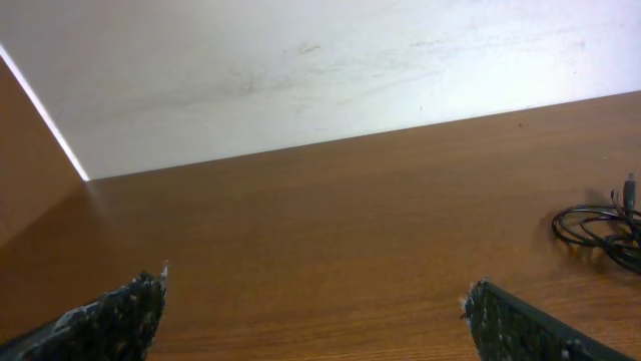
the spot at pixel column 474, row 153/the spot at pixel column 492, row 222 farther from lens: The spot at pixel column 474, row 153
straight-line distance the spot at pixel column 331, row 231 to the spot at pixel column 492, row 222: 0.181 m
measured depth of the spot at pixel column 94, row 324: 0.067 m
